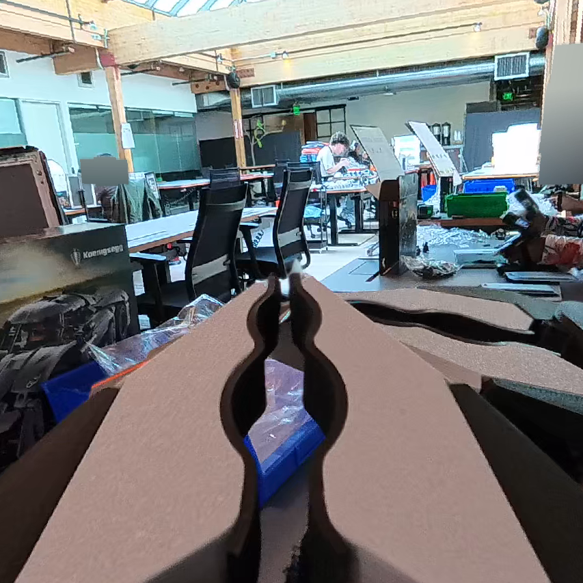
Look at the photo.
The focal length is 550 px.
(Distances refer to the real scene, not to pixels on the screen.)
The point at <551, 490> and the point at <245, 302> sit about 7 centimeters from each other.
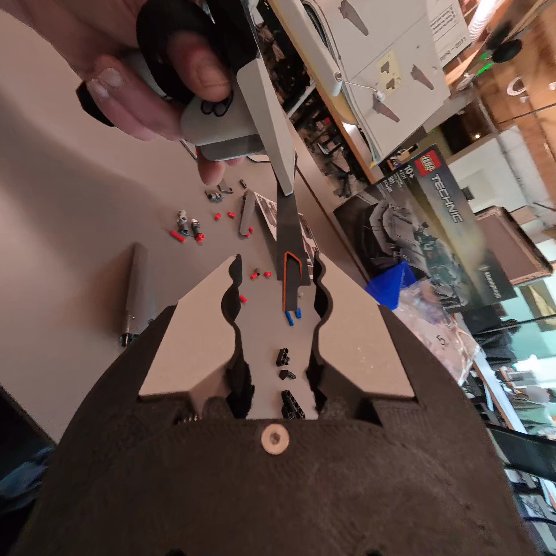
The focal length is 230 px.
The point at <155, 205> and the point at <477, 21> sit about 633 centimeters from each other.
